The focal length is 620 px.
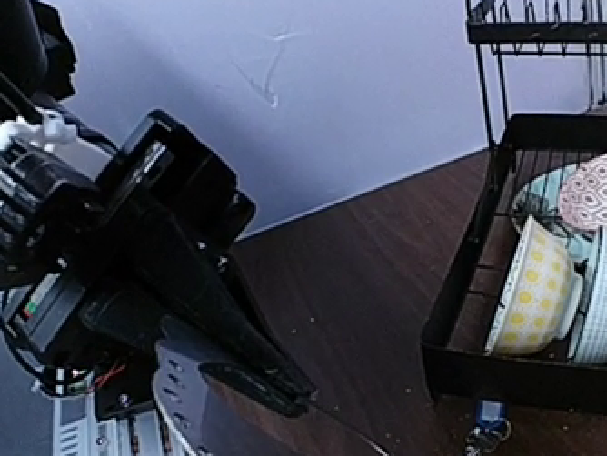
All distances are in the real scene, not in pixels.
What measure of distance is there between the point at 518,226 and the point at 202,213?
45.5cm

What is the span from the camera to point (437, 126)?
860 mm

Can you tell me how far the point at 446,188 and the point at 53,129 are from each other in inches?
25.17

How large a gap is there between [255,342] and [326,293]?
0.45 metres

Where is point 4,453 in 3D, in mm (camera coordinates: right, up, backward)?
(-295, -221, -533)

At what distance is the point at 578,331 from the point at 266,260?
388mm

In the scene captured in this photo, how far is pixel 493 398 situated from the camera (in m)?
0.44

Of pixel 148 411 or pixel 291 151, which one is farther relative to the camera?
pixel 291 151

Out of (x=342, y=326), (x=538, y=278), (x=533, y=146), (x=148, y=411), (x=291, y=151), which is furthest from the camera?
(x=291, y=151)

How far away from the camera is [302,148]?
0.82m

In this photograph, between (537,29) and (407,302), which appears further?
(407,302)

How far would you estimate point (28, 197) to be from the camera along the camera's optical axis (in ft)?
0.42

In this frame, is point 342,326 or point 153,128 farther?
point 342,326

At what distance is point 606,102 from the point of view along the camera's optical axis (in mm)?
893

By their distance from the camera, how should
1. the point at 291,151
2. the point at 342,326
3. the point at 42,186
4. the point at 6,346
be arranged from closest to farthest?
the point at 42,186 < the point at 342,326 < the point at 6,346 < the point at 291,151

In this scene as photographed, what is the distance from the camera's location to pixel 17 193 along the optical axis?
0.419 feet

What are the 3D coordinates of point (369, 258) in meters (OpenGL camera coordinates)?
(0.072, -0.034, -0.671)

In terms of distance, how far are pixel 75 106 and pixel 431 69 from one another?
1.547 feet

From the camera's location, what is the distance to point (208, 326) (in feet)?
0.64

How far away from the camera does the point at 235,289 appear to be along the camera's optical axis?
230mm

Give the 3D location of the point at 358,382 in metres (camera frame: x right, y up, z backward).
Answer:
(0.048, -0.133, -0.522)

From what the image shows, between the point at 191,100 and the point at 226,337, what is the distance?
1.949 ft

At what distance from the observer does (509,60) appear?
84.8 cm
